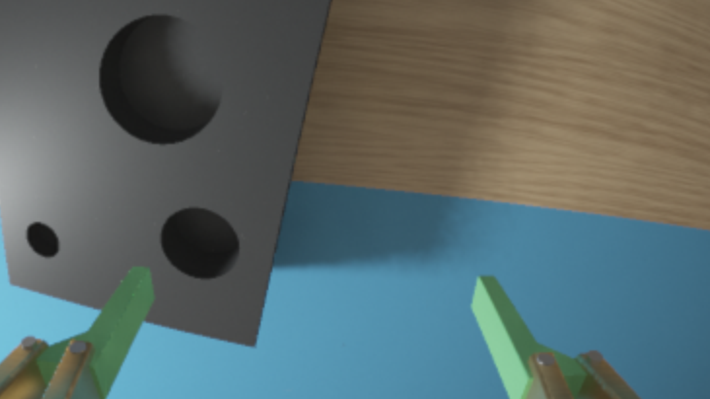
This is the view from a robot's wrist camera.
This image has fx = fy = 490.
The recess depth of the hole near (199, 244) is 2.4 cm.
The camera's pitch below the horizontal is 65 degrees.
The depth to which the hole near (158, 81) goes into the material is 2.1 cm.
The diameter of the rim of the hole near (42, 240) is 2.0 cm.
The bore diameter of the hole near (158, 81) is 5.3 cm.
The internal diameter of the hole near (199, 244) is 3.7 cm.
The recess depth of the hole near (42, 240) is 1.2 cm.
